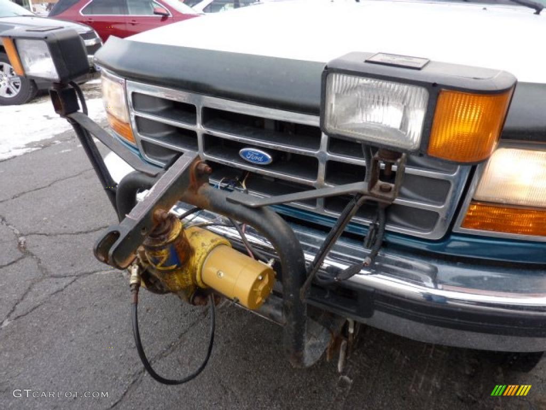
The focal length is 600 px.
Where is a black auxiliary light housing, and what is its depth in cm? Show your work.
Location: (418, 78)
Edges: (322, 83), (512, 93)
Apparent size = sqrt((512 - 322)^2 + (93 - 83)^2) = 190 px
Real size ≈ 24.8 cm
Depth = focal length * real size / apparent size = 600 * 24.8 / 190 = 78.3 cm
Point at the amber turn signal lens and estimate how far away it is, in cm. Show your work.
Location: (467, 124)
Edges: (428, 154), (513, 89)
Apparent size = sqrt((513 - 428)^2 + (154 - 89)^2) = 107 px
Real size ≈ 13.9 cm
Depth = focal length * real size / apparent size = 600 * 13.9 / 107 = 77.9 cm
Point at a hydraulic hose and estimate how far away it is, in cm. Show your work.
Location: (142, 348)
Edges: (131, 315), (205, 366)
Apparent size = sqrt((205 - 131)^2 + (366 - 315)^2) = 90 px
Real size ≈ 16.7 cm
Depth = focal length * real size / apparent size = 600 * 16.7 / 90 = 111.3 cm
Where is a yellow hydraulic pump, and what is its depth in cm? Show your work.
Location: (204, 263)
Edges: (145, 241), (271, 291)
Apparent size = sqrt((271 - 145)^2 + (291 - 241)^2) = 136 px
Real size ≈ 23.8 cm
Depth = focal length * real size / apparent size = 600 * 23.8 / 136 = 105.0 cm
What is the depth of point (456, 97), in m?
0.760
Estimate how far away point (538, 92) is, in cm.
95.5
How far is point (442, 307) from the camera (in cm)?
102.1
